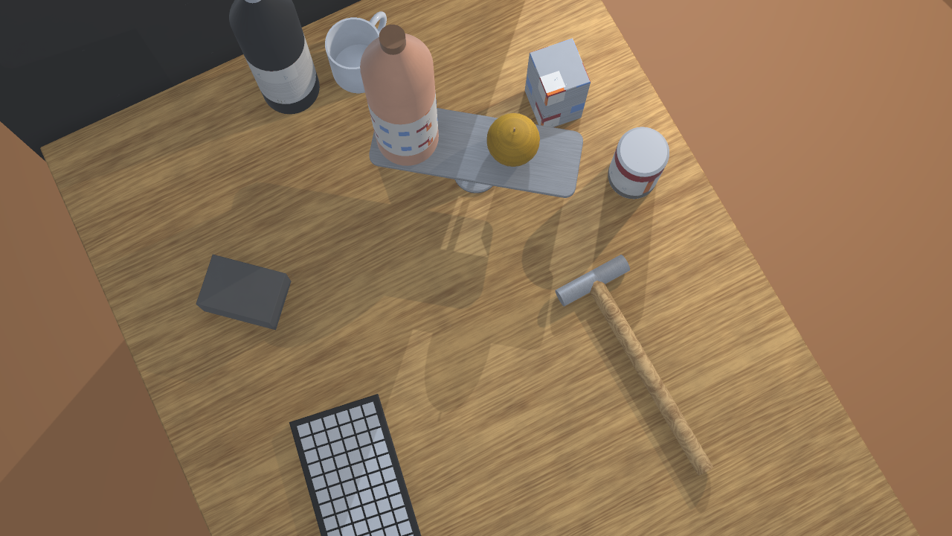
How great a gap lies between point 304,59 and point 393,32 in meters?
0.332

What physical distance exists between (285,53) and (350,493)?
23.81 inches

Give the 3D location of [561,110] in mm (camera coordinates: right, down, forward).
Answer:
(126, -230, 1571)

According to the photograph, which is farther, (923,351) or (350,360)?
(923,351)

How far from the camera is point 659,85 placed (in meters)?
2.586

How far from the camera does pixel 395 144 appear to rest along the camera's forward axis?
1.424m

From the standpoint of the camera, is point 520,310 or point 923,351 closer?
point 520,310

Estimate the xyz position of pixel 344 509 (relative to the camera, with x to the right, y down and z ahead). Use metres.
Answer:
(-0.180, 0.331, 1.473)

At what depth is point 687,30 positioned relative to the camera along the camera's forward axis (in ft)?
8.601

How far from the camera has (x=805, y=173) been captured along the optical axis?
8.316 feet

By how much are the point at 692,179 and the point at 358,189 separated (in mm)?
501

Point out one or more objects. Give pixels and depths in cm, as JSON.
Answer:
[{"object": "bottle", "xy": [401, 96], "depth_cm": 127.4}, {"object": "hammer", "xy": [635, 352], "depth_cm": 152.0}]

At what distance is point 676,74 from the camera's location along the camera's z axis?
8.509ft

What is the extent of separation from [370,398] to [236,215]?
342mm

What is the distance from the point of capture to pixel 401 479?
1.486 metres

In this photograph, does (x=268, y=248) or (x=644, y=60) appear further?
(x=644, y=60)

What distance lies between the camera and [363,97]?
1.638m

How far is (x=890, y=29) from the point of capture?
262.6 cm
